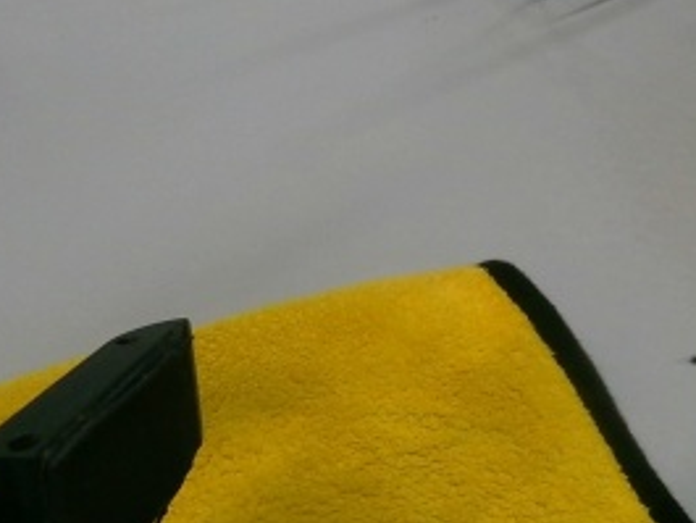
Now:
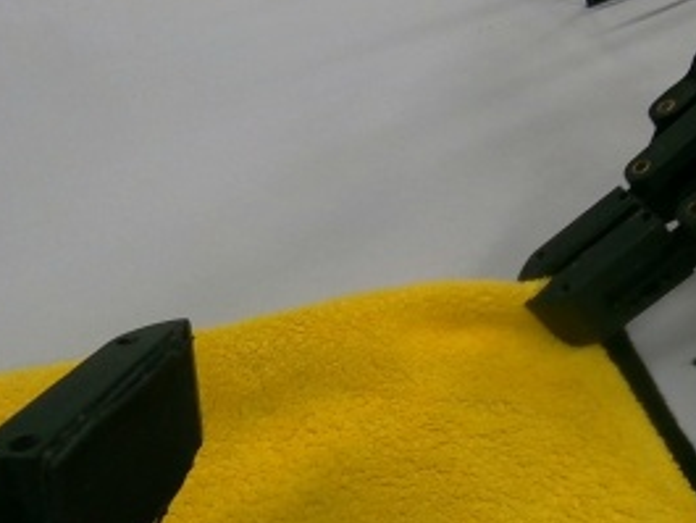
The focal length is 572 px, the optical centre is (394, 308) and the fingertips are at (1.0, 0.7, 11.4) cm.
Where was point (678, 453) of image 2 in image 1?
[627, 463]
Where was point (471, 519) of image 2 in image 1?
out of view
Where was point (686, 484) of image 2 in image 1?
[634, 497]
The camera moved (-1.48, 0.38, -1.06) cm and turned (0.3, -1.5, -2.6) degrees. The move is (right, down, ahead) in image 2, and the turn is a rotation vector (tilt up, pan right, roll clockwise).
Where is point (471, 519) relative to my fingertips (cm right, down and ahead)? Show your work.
Match in image 1: out of view, so can't triangulate
Depth: about 13.9 cm
Right of the camera = (x - centre x) * depth / focal length = (471 - 394) * 13.9 / 572 = 1.9 cm
Down from the camera = (y - centre y) * depth / focal length = (519 - 308) * 13.9 / 572 = 5.1 cm
From the fingertips = (right, down, depth) - fingertips = (1.9, 5.1, 13.9) - (1.0, 0.7, 11.4) = (0.9, 4.4, 2.5) cm
If I closed now, would that point be between the fingertips? no
